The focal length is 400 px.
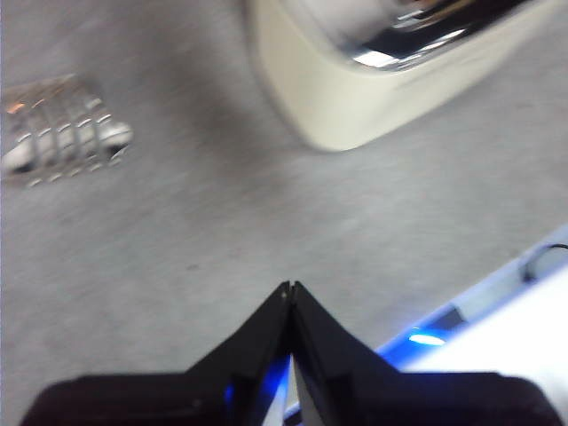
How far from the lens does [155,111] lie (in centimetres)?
40.0

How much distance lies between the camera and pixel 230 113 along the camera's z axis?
406 mm

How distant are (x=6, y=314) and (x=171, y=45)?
297mm

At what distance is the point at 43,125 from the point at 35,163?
37mm

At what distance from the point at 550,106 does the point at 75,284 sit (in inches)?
20.10

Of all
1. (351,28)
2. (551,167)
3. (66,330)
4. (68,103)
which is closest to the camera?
(351,28)

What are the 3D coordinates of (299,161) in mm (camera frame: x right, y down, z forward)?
(9, -52, 404)

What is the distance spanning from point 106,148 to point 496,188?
0.39m

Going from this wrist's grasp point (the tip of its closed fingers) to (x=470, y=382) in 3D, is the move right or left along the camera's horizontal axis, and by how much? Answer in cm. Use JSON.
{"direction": "right", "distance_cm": 2.5}

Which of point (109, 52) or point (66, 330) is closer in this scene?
point (66, 330)

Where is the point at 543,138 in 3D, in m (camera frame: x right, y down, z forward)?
(0.267, -0.079, 0.427)

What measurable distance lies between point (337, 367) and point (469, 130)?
404 mm

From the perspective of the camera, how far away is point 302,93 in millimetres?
336

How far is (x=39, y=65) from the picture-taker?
0.40 m

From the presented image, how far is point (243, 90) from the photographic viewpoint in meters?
0.41

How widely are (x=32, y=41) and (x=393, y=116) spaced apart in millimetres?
362

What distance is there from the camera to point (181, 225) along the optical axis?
38.2cm

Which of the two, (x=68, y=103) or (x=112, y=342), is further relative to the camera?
(x=68, y=103)

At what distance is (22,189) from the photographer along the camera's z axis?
0.38m

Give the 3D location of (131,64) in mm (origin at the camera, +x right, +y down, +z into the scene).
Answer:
(-159, -150, 407)

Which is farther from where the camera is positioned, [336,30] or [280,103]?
[280,103]

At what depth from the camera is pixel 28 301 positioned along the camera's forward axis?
360 millimetres

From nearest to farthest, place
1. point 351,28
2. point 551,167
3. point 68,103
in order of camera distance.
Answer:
point 351,28, point 68,103, point 551,167

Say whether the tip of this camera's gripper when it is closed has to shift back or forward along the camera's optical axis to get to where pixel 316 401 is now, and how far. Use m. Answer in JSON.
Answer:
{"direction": "back", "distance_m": 0.048}

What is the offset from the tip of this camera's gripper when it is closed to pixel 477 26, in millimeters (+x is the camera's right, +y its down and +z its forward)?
(112, -139, 109)

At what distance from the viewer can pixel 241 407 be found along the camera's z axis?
0.06 meters

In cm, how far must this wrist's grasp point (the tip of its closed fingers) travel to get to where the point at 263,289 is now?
25.2
